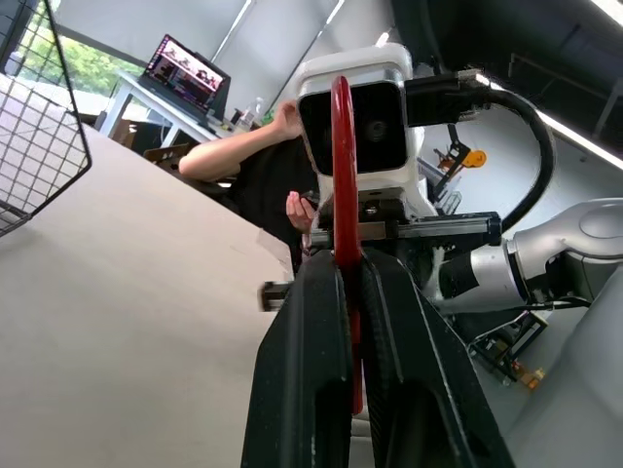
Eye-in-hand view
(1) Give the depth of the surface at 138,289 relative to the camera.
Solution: approx. 12.7 inches
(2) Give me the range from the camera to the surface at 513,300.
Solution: approx. 12.4 inches
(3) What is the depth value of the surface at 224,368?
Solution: approx. 12.0 inches
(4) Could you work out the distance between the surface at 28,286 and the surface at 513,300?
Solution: approx. 14.3 inches
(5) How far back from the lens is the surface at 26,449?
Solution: approx. 6.9 inches
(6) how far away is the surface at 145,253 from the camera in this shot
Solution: approx. 14.8 inches
